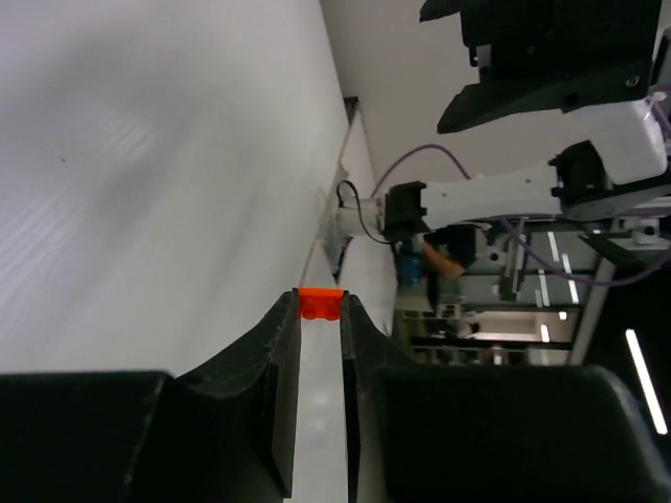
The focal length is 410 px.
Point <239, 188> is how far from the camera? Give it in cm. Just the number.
42.7
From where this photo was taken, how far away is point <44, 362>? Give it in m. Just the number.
0.224
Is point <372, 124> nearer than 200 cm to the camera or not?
Yes.
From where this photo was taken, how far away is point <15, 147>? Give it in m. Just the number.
0.212
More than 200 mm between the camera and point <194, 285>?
Yes.
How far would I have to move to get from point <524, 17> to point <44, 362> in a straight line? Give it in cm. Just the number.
34.0
